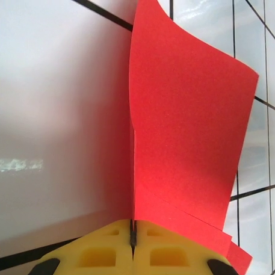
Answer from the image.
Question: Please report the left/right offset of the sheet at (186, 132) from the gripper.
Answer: 1.2 in to the right.

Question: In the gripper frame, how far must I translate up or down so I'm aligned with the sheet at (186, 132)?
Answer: 0.7 in up.

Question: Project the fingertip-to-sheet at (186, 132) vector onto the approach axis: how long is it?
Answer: Approx. 2.3 in.

